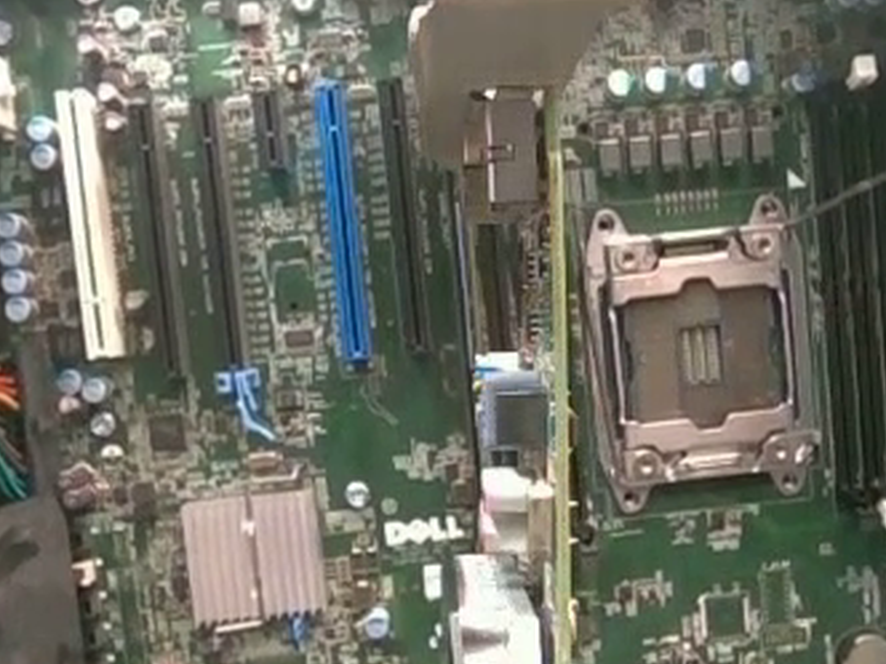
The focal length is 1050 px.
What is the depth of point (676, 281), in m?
0.352
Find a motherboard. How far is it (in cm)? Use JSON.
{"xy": [289, 348], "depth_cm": 35.2}
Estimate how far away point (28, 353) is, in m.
0.333
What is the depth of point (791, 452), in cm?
36.0
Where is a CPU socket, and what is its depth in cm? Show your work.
Position in the image: (700, 326)
Edge pixels: (688, 232), (712, 479)
Size in the image = sqrt((712 - 688)^2 + (479 - 232)^2) = 248 px
Real size ≈ 8.4 cm
Distance = focal length * real size / size in the image = 1050 * 8.4 / 248 = 35.6 cm
